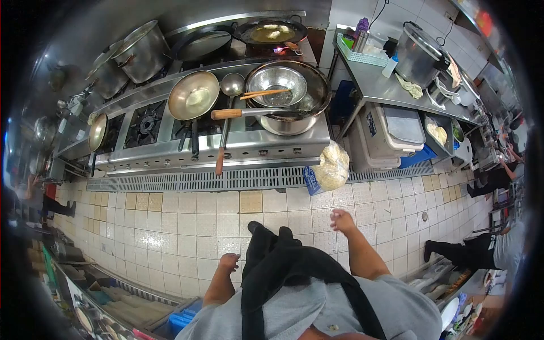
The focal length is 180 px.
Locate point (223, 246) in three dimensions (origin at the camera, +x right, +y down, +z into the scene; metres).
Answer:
(-0.412, 0.643, 1.335)

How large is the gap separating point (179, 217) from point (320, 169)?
1.28 meters

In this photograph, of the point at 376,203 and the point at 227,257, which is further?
the point at 376,203

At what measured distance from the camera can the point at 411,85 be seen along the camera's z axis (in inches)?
30.82

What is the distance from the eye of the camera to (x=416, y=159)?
1485 mm

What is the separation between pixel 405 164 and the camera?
1.48m

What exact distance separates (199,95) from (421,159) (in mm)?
2269

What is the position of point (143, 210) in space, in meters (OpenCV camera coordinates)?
(-1.329, 0.409, 1.405)

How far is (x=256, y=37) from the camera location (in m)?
0.72

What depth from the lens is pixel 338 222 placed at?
1.979 feet

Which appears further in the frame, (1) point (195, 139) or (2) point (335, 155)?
(2) point (335, 155)

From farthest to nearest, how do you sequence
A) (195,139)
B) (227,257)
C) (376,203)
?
(376,203) → (195,139) → (227,257)

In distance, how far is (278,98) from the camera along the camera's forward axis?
700 mm

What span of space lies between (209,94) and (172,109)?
0.20m

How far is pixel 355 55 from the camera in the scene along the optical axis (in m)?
0.82

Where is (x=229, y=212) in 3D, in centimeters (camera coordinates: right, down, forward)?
(-36.1, 35.5, 141.1)

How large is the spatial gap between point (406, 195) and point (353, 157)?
741 millimetres

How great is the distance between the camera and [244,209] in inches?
56.07

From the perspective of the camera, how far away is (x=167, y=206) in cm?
142.2

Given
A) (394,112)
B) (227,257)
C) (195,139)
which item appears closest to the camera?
(227,257)

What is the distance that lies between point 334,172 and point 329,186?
0.332 ft

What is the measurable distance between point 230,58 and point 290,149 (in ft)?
1.99
